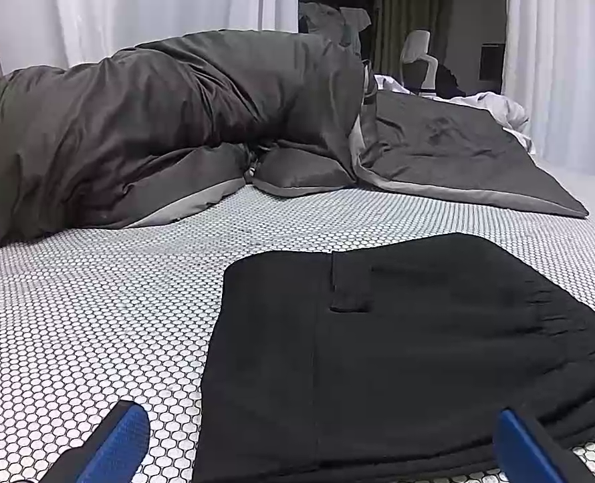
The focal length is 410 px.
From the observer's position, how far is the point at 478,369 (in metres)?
0.263

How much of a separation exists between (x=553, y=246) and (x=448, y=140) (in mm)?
608

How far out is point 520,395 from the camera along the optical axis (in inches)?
9.40

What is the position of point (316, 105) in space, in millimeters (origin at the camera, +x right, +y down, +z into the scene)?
(40, -308, 903)

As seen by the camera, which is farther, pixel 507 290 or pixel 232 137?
pixel 232 137

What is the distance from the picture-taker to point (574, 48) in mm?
2035

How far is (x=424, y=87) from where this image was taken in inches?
118.46

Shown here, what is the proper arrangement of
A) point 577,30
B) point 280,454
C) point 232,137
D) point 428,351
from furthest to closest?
point 577,30 > point 232,137 > point 428,351 > point 280,454

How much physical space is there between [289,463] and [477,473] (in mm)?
119

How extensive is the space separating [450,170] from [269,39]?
535 millimetres

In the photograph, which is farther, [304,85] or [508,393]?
[304,85]

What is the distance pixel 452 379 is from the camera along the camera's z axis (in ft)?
0.843

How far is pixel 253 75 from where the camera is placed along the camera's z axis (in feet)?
2.880

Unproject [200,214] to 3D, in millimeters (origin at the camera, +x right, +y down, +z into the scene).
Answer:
(-176, -51, 742)

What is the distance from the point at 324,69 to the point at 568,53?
7.269ft

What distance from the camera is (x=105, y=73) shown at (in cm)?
72.6

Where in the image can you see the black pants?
(398, 361)

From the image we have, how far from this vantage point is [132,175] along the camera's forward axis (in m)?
0.703
